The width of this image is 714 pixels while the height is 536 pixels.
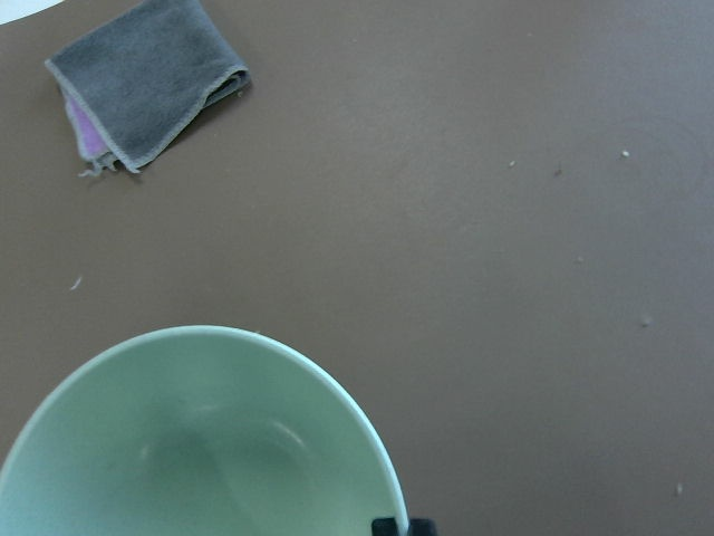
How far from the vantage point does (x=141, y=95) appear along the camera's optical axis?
0.366 metres

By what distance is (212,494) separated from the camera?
0.212 m

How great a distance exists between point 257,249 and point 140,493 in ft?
0.498

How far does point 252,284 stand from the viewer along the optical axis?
30.6cm

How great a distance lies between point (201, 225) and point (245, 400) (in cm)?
15.0

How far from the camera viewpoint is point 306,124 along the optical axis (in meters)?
0.338

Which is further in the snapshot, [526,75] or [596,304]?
[526,75]

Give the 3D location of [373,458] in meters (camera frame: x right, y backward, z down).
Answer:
(0.006, -0.197, 0.073)

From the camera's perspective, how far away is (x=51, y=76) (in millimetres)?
402

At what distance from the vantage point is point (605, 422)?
0.242 m

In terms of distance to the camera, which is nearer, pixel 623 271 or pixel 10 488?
pixel 10 488

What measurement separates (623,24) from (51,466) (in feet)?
1.220

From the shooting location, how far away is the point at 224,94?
35.6cm

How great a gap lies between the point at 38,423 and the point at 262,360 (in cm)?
7.8

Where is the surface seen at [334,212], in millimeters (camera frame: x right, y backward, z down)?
(-15, -311, -32)

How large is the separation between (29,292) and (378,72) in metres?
0.270

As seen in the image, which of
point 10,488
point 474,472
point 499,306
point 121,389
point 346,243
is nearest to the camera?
point 10,488

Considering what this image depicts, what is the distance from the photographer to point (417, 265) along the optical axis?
11.36 inches

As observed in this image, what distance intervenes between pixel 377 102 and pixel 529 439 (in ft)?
0.717

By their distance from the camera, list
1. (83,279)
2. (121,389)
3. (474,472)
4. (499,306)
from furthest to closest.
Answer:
(83,279)
(499,306)
(474,472)
(121,389)

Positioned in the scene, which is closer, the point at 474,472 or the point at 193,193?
the point at 474,472

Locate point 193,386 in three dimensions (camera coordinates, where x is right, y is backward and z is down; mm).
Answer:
(-65, -205, 48)

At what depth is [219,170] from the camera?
1.114ft
